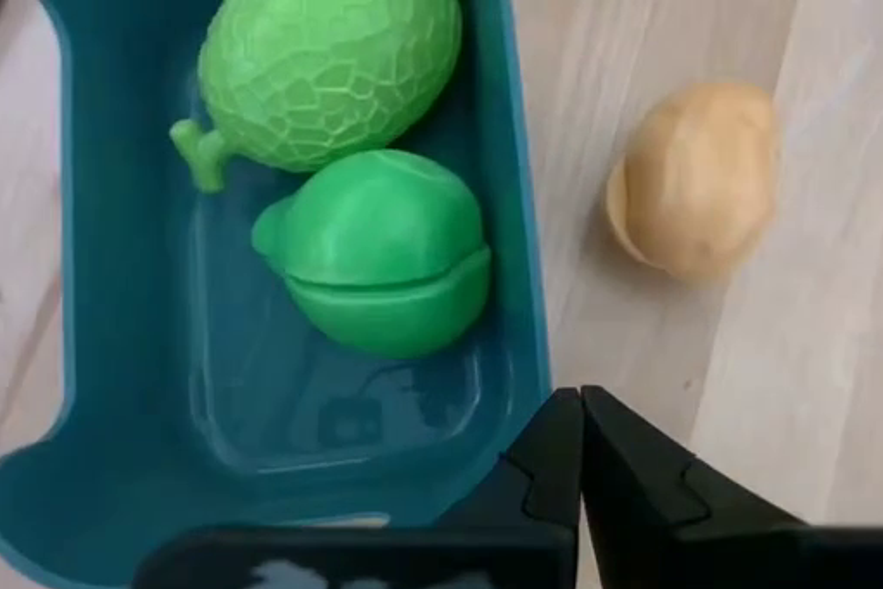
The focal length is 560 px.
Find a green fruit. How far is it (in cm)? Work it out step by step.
Location: (322, 69)
Edge pixels: (203, 95), (438, 95)
Apparent size = 438 - 203 = 235 px
Actual size: about 5.6 cm
Distance = focal length * actual size / apparent size = 560 * 5.6 / 235 = 13.3 cm
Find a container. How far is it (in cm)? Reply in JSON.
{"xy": [237, 424], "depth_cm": 15.3}
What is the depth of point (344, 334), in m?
0.131
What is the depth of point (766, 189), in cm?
14.5
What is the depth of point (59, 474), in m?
0.115
